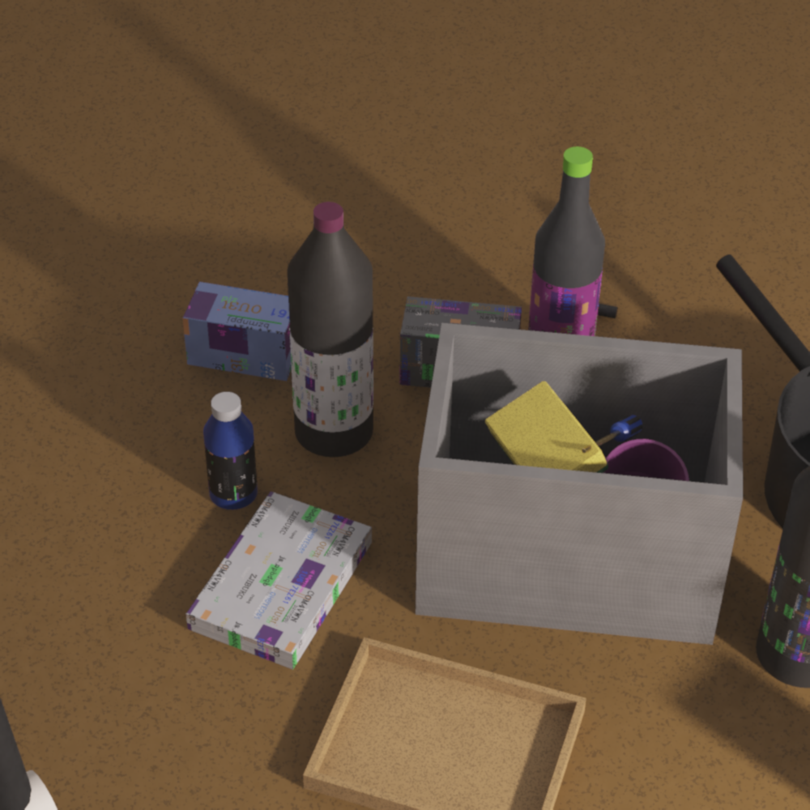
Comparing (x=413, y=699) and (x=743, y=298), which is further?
(x=743, y=298)

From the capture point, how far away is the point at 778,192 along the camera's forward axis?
236.8 centimetres

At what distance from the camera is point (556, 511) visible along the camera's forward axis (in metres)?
1.744

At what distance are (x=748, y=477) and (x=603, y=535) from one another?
1.052 ft

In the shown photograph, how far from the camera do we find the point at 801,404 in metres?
2.008

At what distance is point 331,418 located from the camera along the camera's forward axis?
78.31 inches

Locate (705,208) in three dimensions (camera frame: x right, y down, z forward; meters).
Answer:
(0.381, -0.249, 2.344)

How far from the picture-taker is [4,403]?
2086 millimetres

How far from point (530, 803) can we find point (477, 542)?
0.252 meters

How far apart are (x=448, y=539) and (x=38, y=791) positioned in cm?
45.8

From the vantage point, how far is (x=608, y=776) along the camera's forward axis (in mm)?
1745

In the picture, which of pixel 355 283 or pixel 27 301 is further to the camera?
pixel 27 301

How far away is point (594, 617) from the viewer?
184.8 cm

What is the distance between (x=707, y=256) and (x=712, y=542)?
62.2 cm

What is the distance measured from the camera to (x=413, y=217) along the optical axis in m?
2.326

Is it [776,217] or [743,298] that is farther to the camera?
[776,217]

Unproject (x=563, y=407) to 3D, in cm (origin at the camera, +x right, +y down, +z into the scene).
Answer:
(15.5, 0.2, 180.9)
